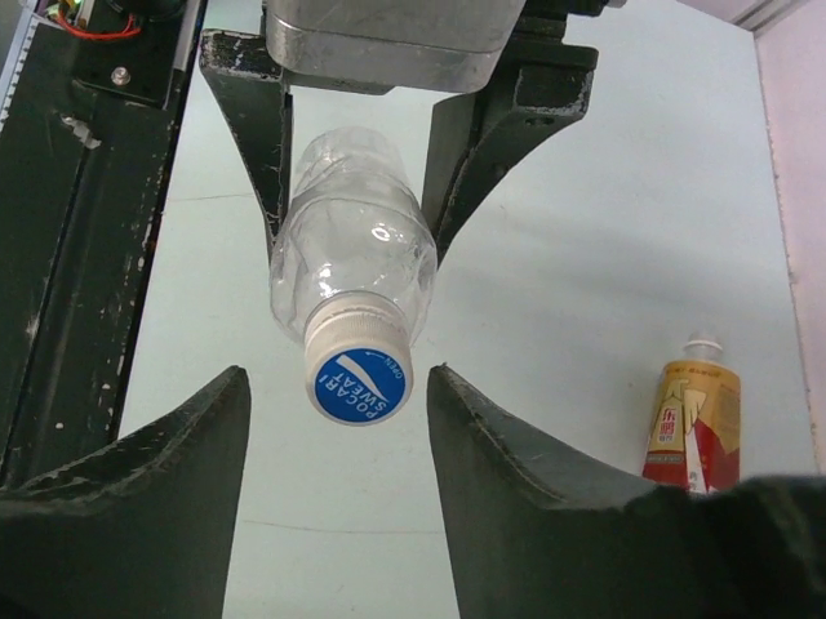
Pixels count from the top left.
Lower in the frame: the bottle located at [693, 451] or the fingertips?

The bottle located at [693, 451]

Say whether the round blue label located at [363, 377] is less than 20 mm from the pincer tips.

Yep

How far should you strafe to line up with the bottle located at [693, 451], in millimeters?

301 right

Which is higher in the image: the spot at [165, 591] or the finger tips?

The finger tips

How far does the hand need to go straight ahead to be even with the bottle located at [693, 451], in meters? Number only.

0.121

